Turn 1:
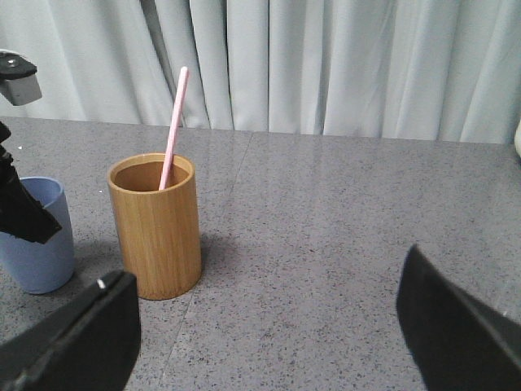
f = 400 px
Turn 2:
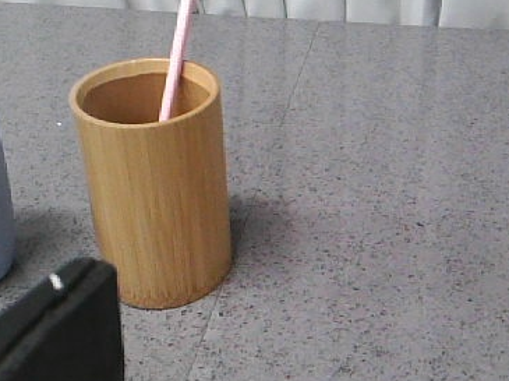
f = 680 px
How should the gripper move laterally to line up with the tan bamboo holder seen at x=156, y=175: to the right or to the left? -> left
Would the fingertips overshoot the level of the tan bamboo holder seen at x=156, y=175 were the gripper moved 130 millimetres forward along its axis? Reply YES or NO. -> NO
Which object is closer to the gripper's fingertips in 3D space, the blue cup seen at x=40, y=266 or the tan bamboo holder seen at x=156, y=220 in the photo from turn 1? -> tan bamboo holder
